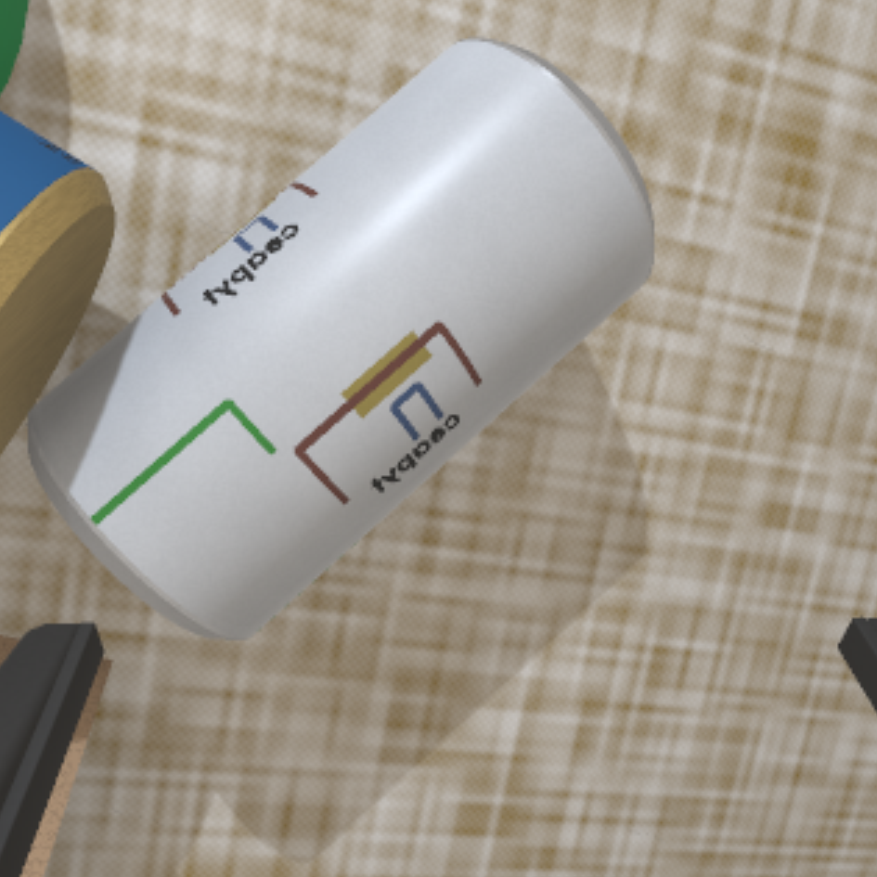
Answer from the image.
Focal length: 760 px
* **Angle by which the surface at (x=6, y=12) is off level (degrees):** 90
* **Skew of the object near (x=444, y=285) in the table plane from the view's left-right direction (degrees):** 40
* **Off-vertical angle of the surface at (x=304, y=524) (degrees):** 61
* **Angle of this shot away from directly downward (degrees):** 18
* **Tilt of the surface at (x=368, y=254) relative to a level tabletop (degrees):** 24
